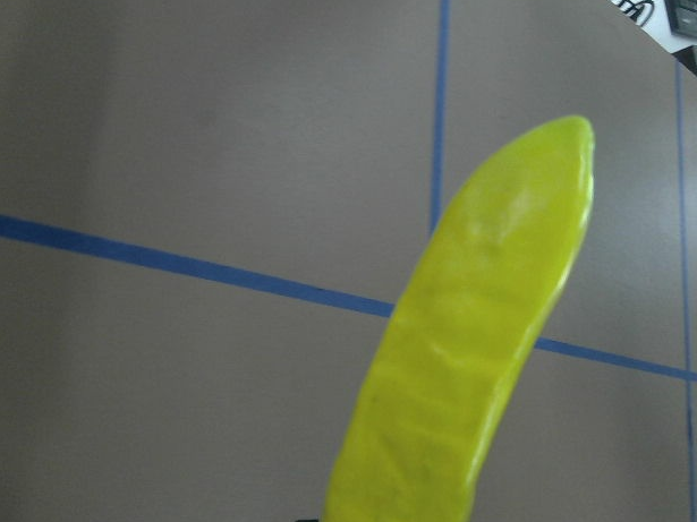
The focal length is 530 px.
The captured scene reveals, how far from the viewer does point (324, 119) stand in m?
0.346

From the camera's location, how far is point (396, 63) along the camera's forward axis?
38.9cm

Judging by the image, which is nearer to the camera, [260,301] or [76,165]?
[76,165]

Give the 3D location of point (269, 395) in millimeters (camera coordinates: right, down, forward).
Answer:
(-46, 78, 302)

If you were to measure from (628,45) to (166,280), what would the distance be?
58.9cm

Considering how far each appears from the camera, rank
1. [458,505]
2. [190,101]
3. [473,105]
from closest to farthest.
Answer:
1. [458,505]
2. [190,101]
3. [473,105]

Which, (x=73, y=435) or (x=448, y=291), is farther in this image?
(x=73, y=435)

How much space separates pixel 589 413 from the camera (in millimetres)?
481

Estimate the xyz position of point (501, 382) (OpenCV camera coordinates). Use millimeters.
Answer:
(40, 32, 139)

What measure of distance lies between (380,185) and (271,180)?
8.5cm

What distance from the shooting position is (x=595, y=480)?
0.474m

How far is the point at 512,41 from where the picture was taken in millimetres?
476

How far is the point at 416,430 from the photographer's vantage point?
14.1cm

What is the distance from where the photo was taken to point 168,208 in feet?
0.921

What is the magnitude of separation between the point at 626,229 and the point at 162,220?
476mm

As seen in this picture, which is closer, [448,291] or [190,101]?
[448,291]

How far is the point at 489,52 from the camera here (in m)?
0.455

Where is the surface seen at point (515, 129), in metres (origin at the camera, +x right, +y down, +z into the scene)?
(0.146, -0.115, 0.463)

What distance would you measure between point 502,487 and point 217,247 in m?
0.287

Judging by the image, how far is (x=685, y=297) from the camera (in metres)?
0.613

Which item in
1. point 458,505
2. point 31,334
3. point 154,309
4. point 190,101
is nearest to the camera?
point 458,505

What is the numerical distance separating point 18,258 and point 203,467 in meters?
0.138

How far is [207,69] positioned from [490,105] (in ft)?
0.816
